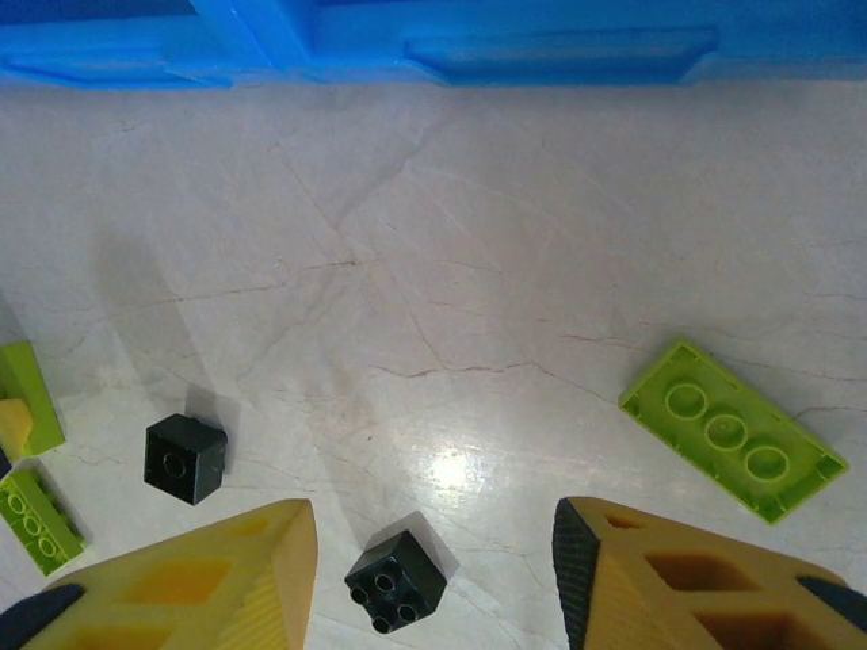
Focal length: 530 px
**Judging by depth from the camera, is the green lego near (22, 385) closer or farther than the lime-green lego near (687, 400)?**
Farther

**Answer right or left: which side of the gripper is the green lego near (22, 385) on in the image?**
Left

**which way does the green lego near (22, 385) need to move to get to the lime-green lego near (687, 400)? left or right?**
Right

